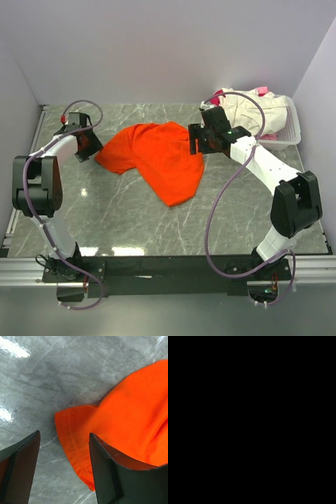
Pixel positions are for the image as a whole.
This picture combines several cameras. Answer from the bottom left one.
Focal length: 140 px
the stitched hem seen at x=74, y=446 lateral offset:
1.1 centimeters to the right
